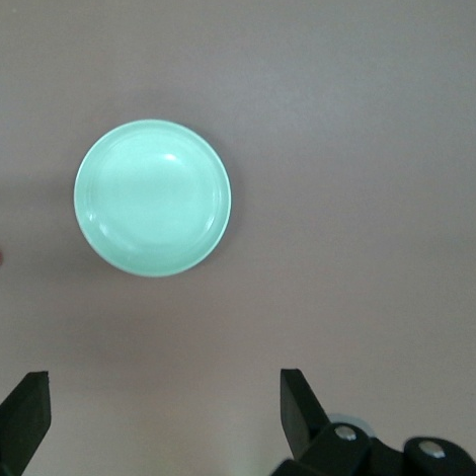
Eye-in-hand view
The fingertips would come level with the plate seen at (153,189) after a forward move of 14.2 inches.
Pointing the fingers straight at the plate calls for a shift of 1.4 inches left and 3.0 inches up.
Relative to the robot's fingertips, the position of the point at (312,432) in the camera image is lower.
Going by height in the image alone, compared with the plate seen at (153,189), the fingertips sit lower.
